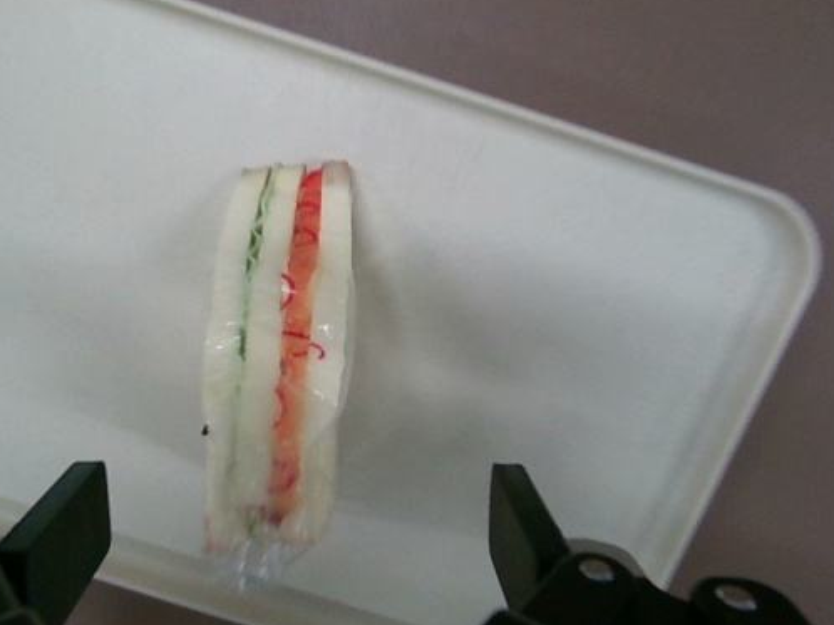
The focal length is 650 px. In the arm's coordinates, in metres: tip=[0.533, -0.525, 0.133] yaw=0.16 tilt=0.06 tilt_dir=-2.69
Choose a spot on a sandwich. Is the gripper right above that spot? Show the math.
Sandwich: pixel (282, 374)
Where the gripper would land: (323, 394)
Gap right in the image ≈ -0.013 m
Gap up in the image ≈ 0.007 m
Image right, in the arm's axes = (cos(yaw), sin(yaw)) = (cos(0.16), sin(0.16)) = (0.987, 0.159)
Image up, in the arm's axes = (-sin(yaw), cos(yaw)) = (-0.159, 0.987)
Move = gap right × image right + gap up × image up = -0.013 × (0.987, 0.159) + 0.007 × (-0.159, 0.987) = (-0.014, 0.005) m
New position = tip + move = (0.533, -0.525) + (-0.014, 0.005) = (0.519, -0.520) m
Length of the move = √((-0.014)² + 0.005²) = 0.015 m
Lined up (within 0.02 m)? 0.015 < 0.02, so yes
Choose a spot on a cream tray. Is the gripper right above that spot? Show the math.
Cream tray: pixel (566, 290)
Where the gripper would land: (323, 394)
Gap right in the image ≈ 0.099 m
Gap up in the image ≈ 0.018 m
Image right, in the arm's axes = (cos(yaw), sin(yaw)) = (cos(0.16), sin(0.16)) = (0.987, 0.159)
Image up, in the arm's axes = (-sin(yaw), cos(yaw)) = (-0.159, 0.987)
Move = gap right × image right + gap up × image up = 0.099 × (0.987, 0.159) + 0.018 × (-0.159, 0.987) = (0.095, 0.034) m
New position = tip + move = (0.533, -0.525) + (0.095, 0.034) = (0.628, -0.491) m
Length of the move = √(0.095² + 0.034²) = 0.101 m
Lined up (within 0.02 m)? 0.101 ≥ 0.02, so no
